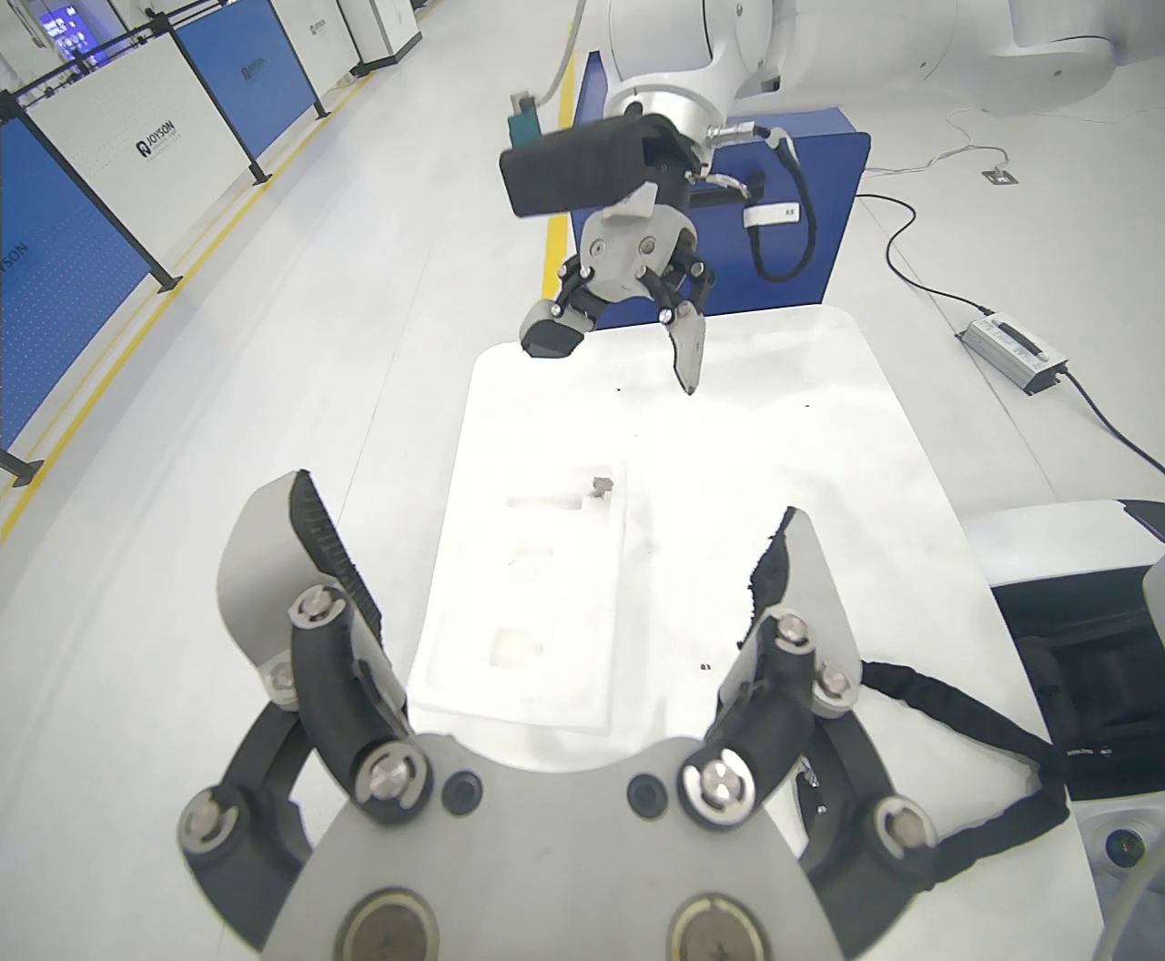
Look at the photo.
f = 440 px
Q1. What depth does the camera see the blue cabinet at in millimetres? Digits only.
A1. 615

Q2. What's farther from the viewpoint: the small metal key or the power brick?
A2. power brick

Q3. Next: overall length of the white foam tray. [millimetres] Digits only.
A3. 290

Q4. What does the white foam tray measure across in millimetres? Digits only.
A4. 180

